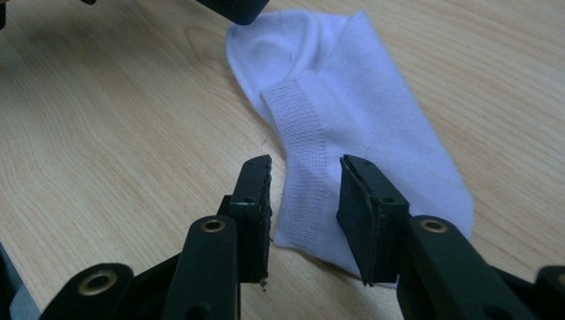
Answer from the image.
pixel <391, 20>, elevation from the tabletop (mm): 0
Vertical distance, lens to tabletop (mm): 117
